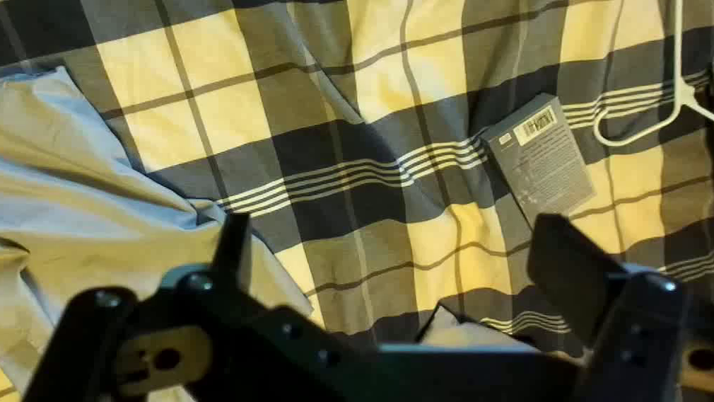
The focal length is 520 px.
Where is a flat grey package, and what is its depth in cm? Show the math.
Position in the image: (540, 161)
Edges: (507, 181), (575, 141)
Apparent size = sqrt((575 - 507)**2 + (181 - 141)**2) = 79 px
Actual size ~ 10.7 cm
Distance from the camera = focal length * actual size / apparent size = 520 * 10.7 / 79 = 70.4 cm
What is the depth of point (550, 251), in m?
0.15
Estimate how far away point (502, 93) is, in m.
0.68
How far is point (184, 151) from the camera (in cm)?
62.5
